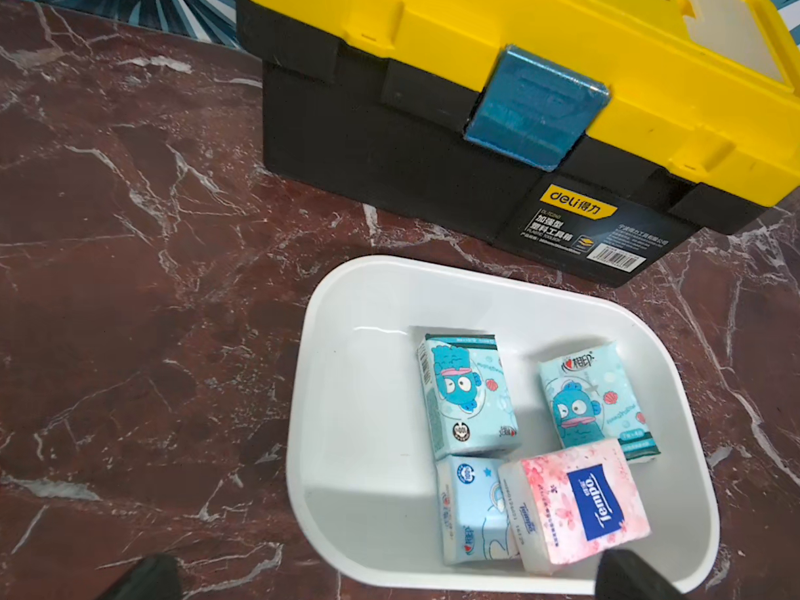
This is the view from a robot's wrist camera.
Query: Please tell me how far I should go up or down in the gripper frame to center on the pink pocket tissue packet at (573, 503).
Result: 4.0 inches down.
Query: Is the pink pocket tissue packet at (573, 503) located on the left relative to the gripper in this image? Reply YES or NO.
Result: NO.
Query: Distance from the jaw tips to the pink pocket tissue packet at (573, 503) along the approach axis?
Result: 4.2 inches.
